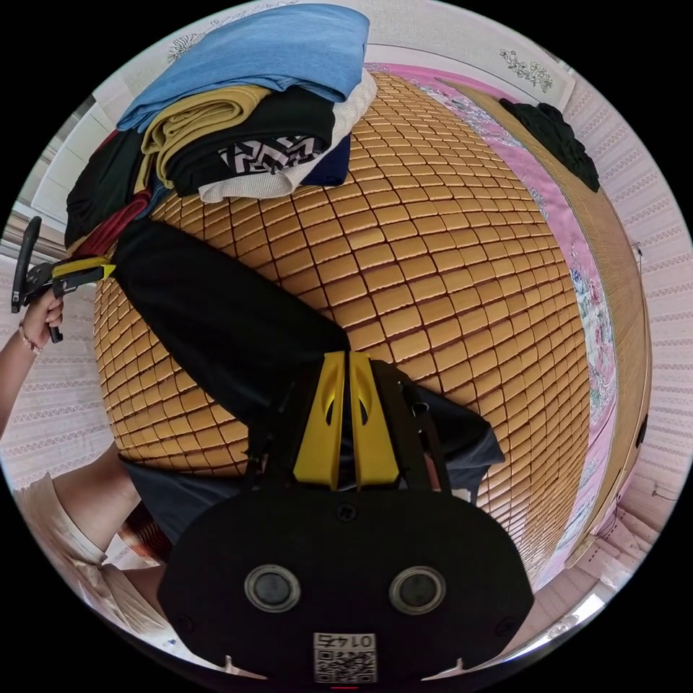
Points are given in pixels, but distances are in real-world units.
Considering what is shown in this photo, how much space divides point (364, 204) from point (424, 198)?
60 millimetres

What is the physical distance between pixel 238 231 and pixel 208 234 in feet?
0.116

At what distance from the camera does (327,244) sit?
0.160 metres

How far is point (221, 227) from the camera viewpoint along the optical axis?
0.152m

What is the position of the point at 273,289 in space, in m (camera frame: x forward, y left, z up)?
(0.146, 0.058, 0.050)

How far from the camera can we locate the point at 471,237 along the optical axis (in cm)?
15.4

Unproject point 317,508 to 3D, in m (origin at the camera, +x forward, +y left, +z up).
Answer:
(0.044, 0.008, -0.041)

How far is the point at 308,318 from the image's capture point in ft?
0.484

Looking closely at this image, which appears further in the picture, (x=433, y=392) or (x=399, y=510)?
(x=433, y=392)

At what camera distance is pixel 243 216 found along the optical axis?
6.04 inches

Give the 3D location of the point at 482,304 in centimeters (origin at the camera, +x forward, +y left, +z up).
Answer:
(15.4, -11.8, 4.3)

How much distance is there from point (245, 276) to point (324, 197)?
0.339 ft

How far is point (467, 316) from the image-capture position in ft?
0.509

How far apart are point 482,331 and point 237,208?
261 millimetres

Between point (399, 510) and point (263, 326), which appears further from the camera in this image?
point (263, 326)

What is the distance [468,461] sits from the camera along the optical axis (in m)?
0.145

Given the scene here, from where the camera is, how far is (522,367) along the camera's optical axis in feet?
0.510

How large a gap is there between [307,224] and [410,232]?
92mm

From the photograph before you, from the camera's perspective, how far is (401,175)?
0.152m

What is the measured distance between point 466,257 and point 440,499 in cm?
18.5
